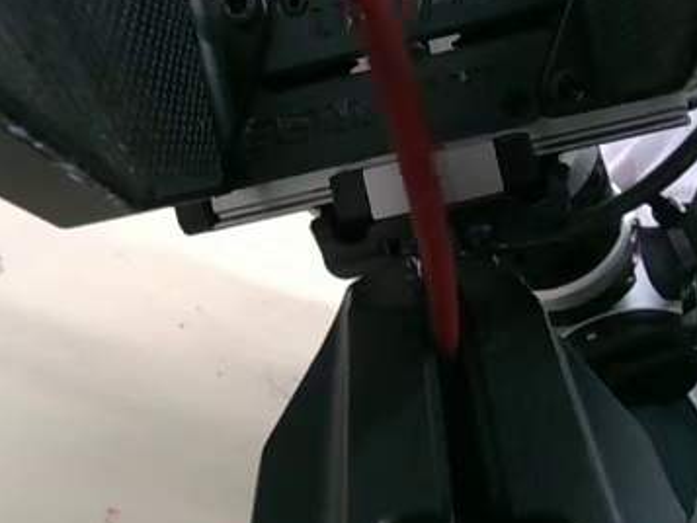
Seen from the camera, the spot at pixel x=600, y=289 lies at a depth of 295 millimeters.
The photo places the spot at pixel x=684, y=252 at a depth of 308 millimeters.
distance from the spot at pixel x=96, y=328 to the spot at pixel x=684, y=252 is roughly 240 millimeters
